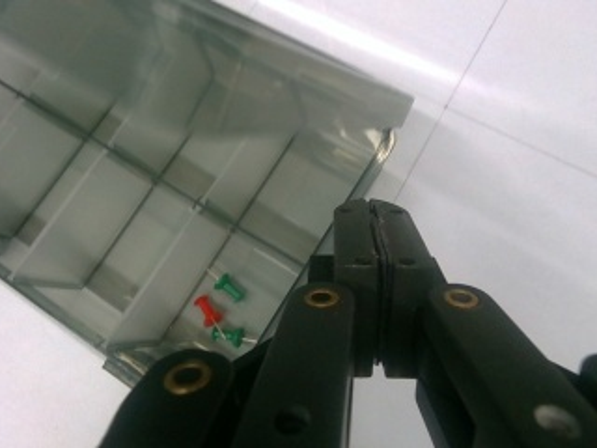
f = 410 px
What depth would a depth sensor at the camera report for the spot at pixel (66,139) in m? A rough figure will do. Number only.
0.21
Looking at this photo, what's the depth of the spot at pixel (448,122) in m? A rough figure will do. Number only.
0.19
am i right that the spot at pixel (450,139) is further from camera than the spot at pixel (133,88)
(yes/no)
no
the camera and the spot at pixel (19,331) less than 0.1 meters apart? (yes/no)
no
From the camera, how far is the spot at pixel (245,344) in m? A rough figure will do. Number only.
0.18
distance from camera to the spot at pixel (181,260) in m? A rough figure will do. Number only.
0.17
